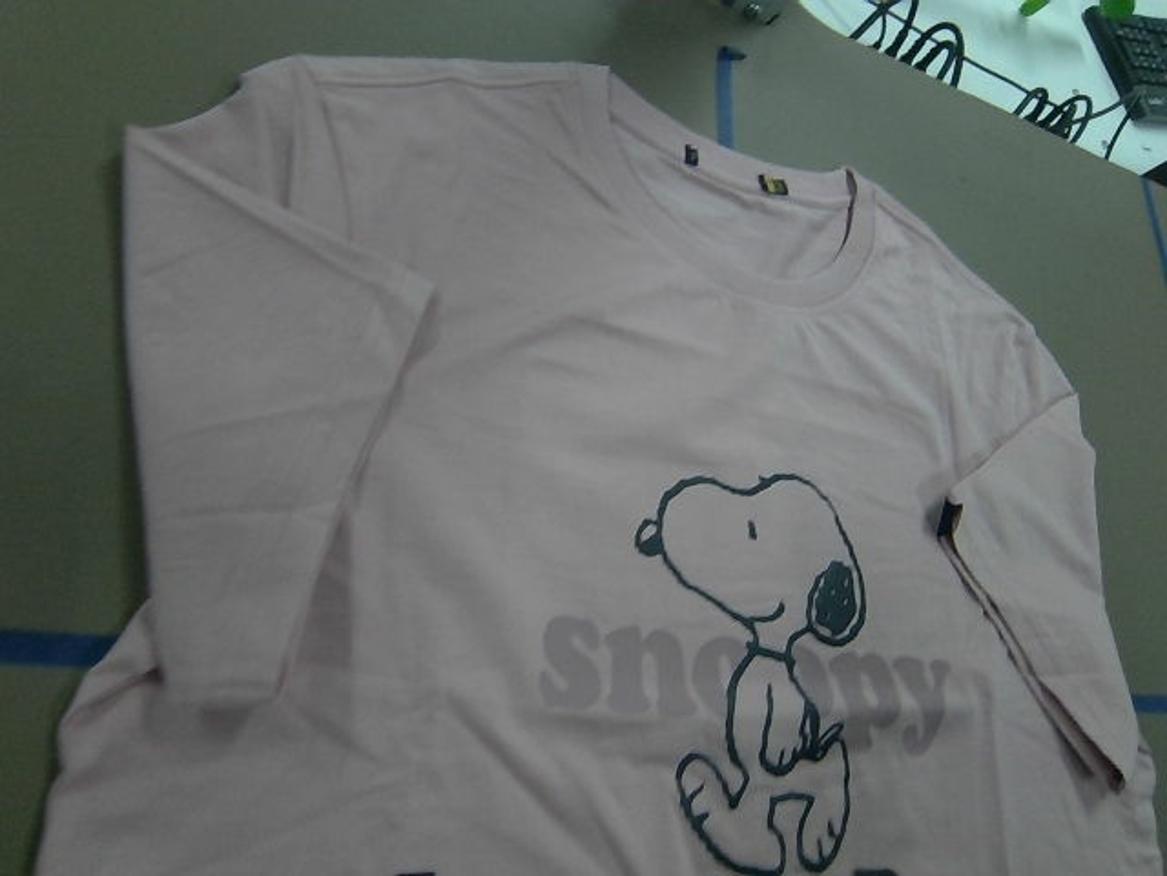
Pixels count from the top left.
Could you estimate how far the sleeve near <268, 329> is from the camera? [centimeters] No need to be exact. ~31 centimeters.
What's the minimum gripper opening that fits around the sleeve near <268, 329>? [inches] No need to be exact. ~3 inches.
